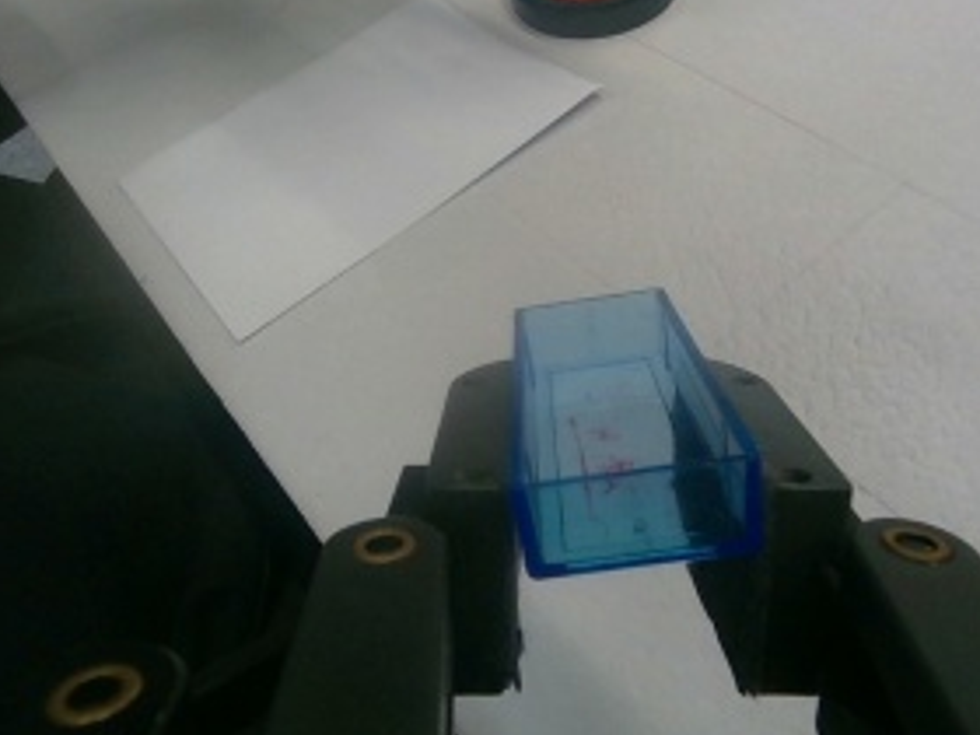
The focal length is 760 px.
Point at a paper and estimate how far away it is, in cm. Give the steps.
Location: (292, 187)
Opposite edges: (179, 261), (502, 45)
Apparent size = sqrt((502 - 179)^2 + (261 - 45)^2) = 389 px
True size: about 14.7 cm
Distance from the camera = focal length * true size / apparent size = 760 * 14.7 / 389 = 28.7 cm
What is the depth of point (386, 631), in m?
0.060
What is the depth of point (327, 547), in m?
0.071
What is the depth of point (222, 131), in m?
0.295
